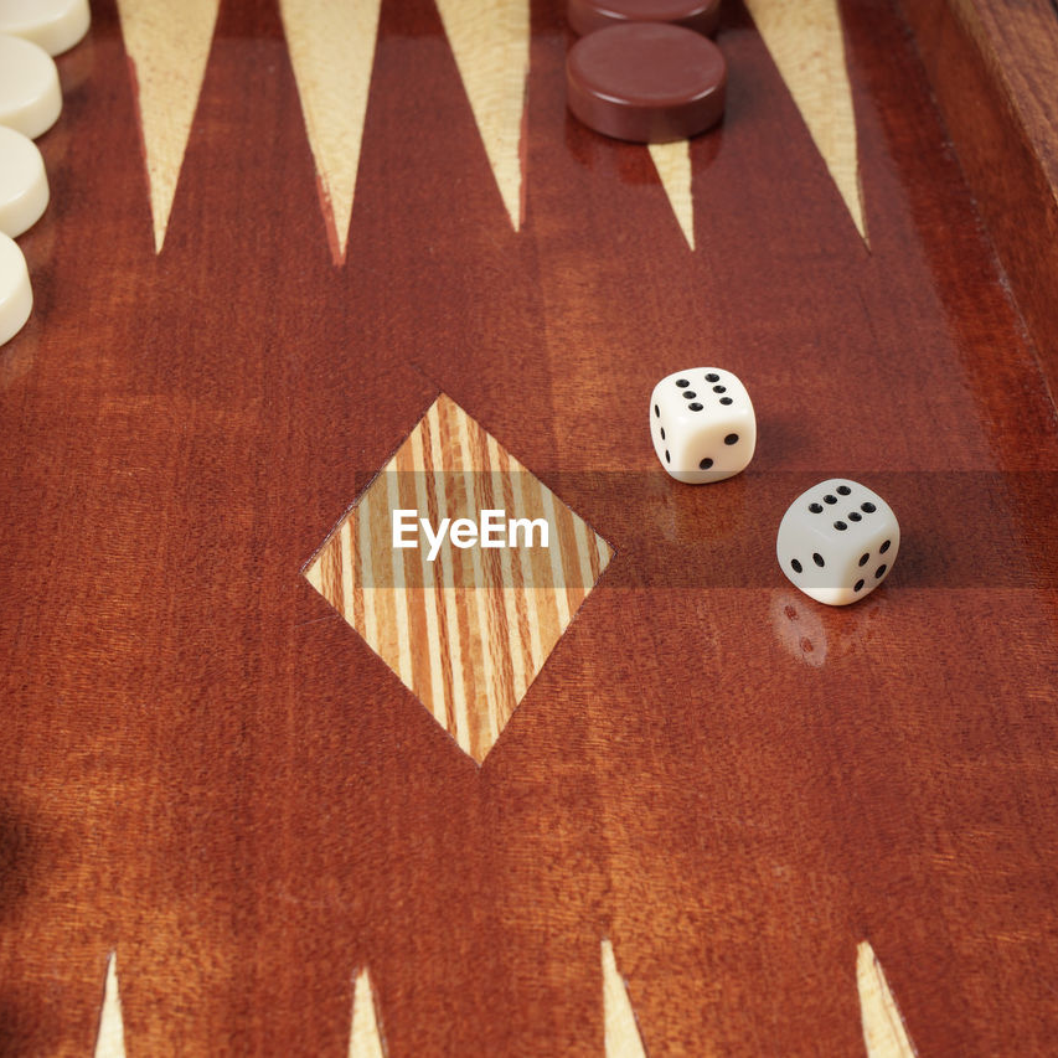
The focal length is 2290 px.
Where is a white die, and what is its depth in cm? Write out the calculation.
Location: (837, 542)
Edge pixels: (806, 594), (870, 490)
Span in pixels = sqrt((870 - 806)**2 + (594 - 490)**2) = 122 px
True span ~ 1.5 cm
Distance = focal length * true span / span in pixels = 2290 * 1.5 / 122 = 28.2 cm
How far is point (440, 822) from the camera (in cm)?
26.5
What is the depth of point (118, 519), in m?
0.293
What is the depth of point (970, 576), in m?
0.290
